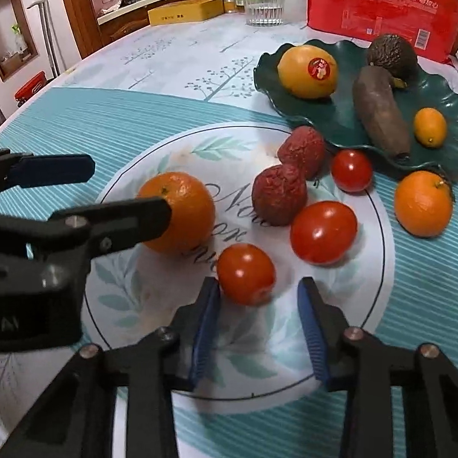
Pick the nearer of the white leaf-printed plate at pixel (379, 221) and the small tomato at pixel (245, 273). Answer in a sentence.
From the camera's viewpoint, the closer of the white leaf-printed plate at pixel (379, 221) and the small tomato at pixel (245, 273) is the small tomato.
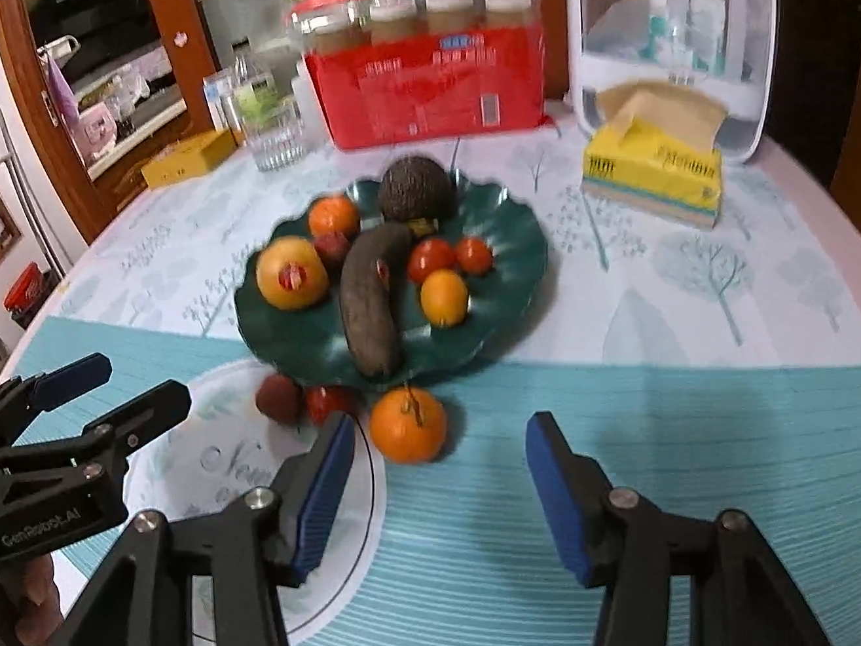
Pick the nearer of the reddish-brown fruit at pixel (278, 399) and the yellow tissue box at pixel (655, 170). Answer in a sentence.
From the camera's viewpoint, the closer of the reddish-brown fruit at pixel (278, 399) and the yellow tissue box at pixel (655, 170) is the reddish-brown fruit.
